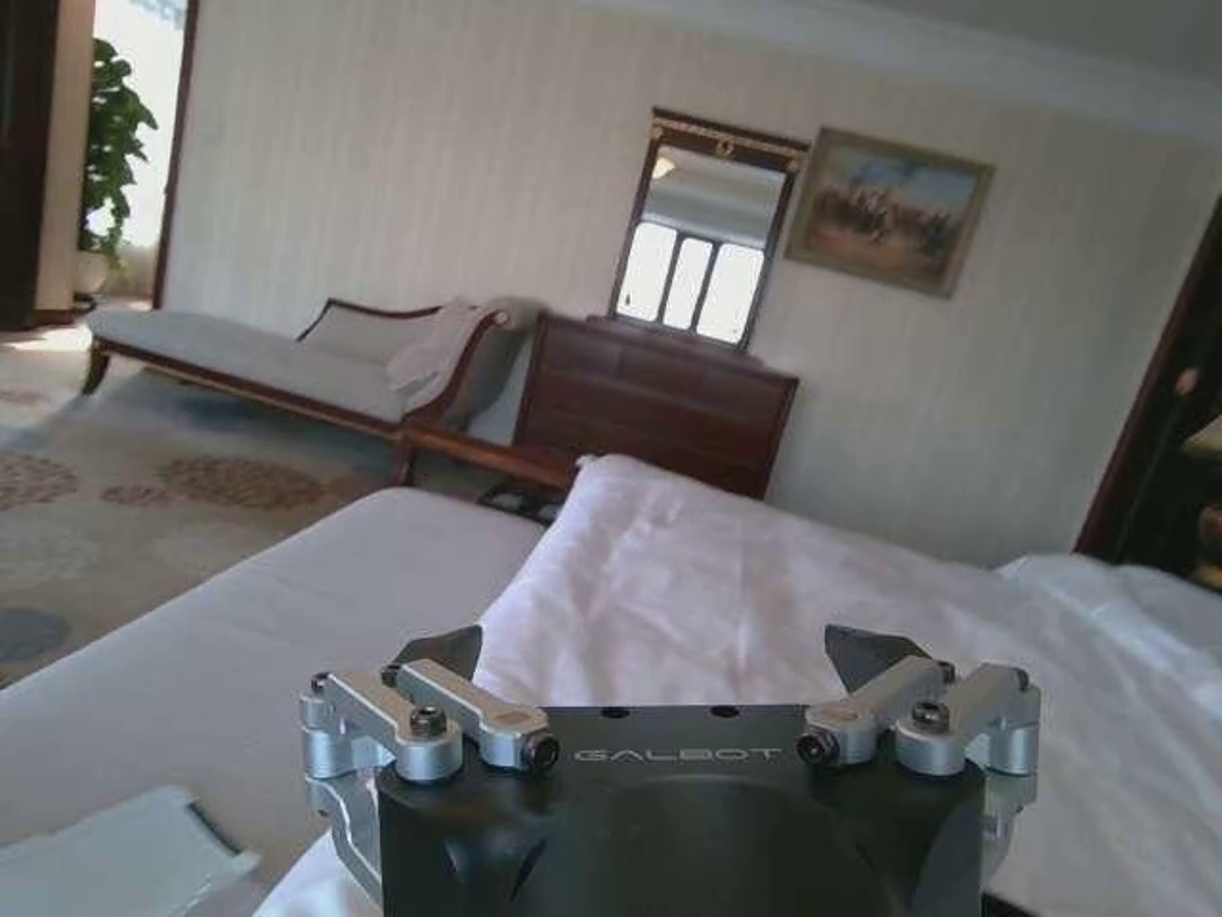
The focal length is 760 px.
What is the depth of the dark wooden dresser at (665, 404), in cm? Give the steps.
Real size ≈ 112.4 cm
Endpoints: (528, 377), (782, 428)
Size in the image = sqrt((782 - 528)^2 + (428 - 377)^2) = 259 px
Depth = focal length * real size / size in the image = 760 * 112.4 / 259 = 329.8 cm
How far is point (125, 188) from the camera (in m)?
4.662
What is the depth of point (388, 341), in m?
3.672
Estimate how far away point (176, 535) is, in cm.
224.8
